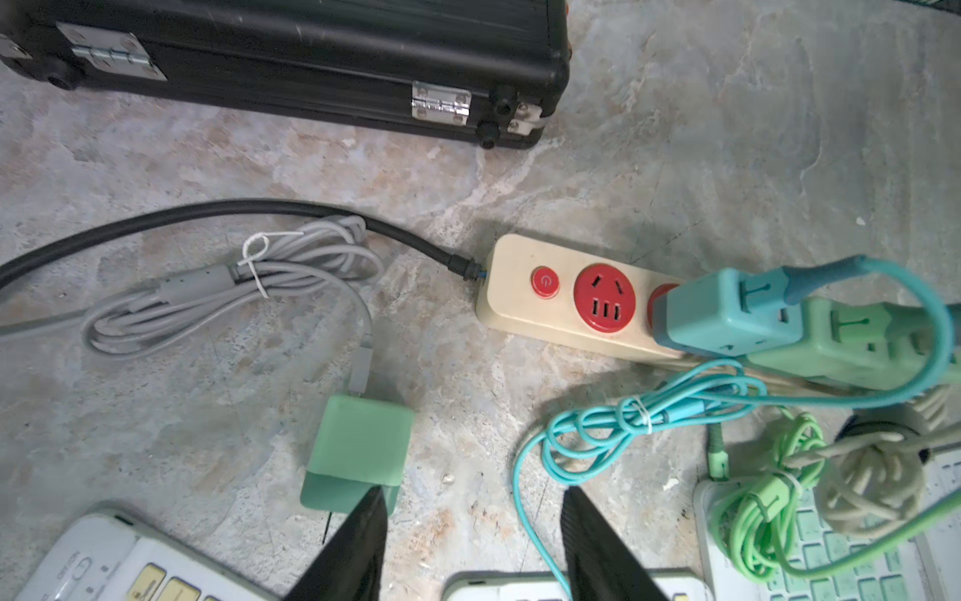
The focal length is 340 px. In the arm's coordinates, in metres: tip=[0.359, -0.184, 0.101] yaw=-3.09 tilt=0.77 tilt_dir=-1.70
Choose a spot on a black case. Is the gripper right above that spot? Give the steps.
Black case: pixel (345, 61)
Where the gripper would land: (446, 455)
Gap right in the image ≈ -0.059 m
Gap up in the image ≈ 0.182 m
Image right, in the arm's axes = (cos(yaw), sin(yaw)) = (cos(-3.09), sin(-3.09)) = (-0.999, -0.052)
Image up, in the arm's axes = (-sin(yaw), cos(yaw)) = (0.052, -0.999)
Move = gap right × image right + gap up × image up = -0.059 × (-0.999, -0.052) + 0.182 × (0.052, -0.999) = (0.068, -0.179) m
Goal = tip + move = (0.359, -0.184) + (0.068, -0.179) = (0.427, -0.363) m
Length of the move = √(0.068² + (-0.179)²) = 0.191 m
Lined up (within 0.02 m)? 0.191 ≥ 0.02, so no
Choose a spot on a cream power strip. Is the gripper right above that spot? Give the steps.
Cream power strip: pixel (558, 295)
Where the gripper would land: (446, 455)
Gap right in the image ≈ 0.058 m
Gap up in the image ≈ 0.079 m
Image right, in the arm's axes = (cos(yaw), sin(yaw)) = (cos(-3.09), sin(-3.09)) = (-0.999, -0.052)
Image up, in the arm's axes = (-sin(yaw), cos(yaw)) = (0.052, -0.999)
Move = gap right × image right + gap up × image up = 0.058 × (-0.999, -0.052) + 0.079 × (0.052, -0.999) = (-0.054, -0.082) m
Goal = tip + move = (0.359, -0.184) + (-0.054, -0.082) = (0.305, -0.266) m
Length of the move = √((-0.054)² + (-0.082)²) = 0.098 m
Lined up (within 0.02 m)? 0.098 ≥ 0.02, so no
